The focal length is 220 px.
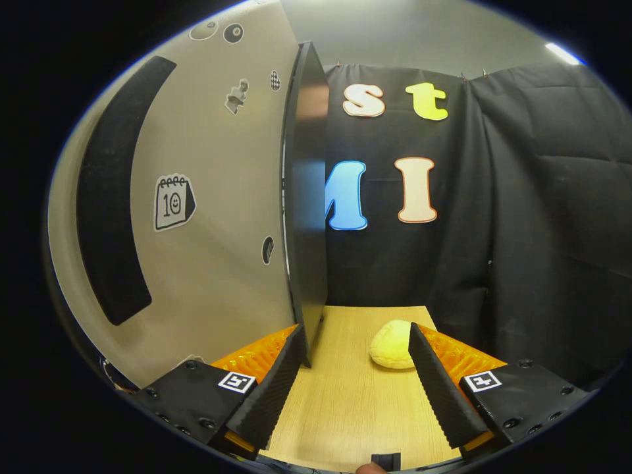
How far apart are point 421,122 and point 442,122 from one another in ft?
0.37

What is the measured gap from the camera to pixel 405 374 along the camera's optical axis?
14.64 inches

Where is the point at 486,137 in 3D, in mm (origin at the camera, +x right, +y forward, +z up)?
(755, 640, 552)

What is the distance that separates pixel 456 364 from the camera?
0.233 ft

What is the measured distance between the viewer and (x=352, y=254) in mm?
845

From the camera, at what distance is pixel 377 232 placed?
32.34 inches

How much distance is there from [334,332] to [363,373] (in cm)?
22.5

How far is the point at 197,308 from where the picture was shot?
0.16 meters

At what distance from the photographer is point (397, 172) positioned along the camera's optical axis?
0.78 metres

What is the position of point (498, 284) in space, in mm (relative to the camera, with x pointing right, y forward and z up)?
(744, 614, -224)

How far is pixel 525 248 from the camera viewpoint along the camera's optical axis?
51.5 cm

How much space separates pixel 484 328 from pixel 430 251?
1.691ft

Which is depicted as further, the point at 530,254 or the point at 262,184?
the point at 530,254

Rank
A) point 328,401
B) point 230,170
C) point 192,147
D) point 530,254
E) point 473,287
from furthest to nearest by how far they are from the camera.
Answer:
point 473,287 > point 530,254 > point 328,401 > point 230,170 > point 192,147

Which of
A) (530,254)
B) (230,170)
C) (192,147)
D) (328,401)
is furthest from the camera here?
(530,254)

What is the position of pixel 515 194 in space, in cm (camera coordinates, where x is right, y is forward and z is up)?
(78.5, 54.9, 21.0)

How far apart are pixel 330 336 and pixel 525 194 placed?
95.3 centimetres

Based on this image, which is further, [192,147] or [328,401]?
[328,401]

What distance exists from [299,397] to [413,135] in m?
1.10

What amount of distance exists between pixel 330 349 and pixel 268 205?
478 millimetres

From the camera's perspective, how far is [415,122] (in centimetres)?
74.6

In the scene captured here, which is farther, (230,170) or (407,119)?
(407,119)

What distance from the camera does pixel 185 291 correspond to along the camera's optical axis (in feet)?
0.49
